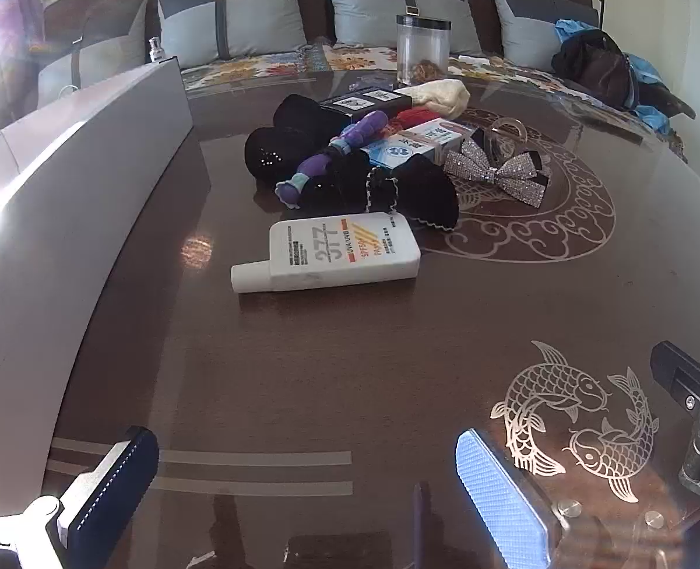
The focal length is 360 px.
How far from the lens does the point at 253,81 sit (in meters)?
0.552

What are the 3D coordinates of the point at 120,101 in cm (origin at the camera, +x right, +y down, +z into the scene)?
(-17.8, -15.8, 22.2)

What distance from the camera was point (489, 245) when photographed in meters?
0.237

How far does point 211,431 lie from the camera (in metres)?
0.146

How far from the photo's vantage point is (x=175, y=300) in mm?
200

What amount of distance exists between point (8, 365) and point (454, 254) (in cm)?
26.3

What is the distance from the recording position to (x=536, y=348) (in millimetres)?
179

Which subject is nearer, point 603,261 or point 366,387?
point 366,387

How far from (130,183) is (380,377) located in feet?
0.810

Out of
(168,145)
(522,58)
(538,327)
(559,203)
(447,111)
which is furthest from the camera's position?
(522,58)

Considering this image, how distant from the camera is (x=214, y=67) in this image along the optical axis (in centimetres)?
99.7

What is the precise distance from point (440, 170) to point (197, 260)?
17.7cm

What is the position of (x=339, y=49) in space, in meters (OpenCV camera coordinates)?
(-0.008, -0.825, 1.065)

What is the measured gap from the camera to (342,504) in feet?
0.414

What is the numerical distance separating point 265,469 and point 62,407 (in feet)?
0.417

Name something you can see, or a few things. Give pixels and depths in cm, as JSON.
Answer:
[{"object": "white open box wall", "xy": [39, 227], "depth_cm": 13.9}, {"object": "silver glitter bow", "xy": [493, 171], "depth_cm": 27.2}, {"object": "white sunscreen bottle", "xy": [336, 257], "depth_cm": 20.1}, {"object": "purple toy", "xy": [315, 165], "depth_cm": 25.9}]

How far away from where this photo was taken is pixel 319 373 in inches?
6.64

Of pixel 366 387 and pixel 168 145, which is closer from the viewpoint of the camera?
pixel 366 387
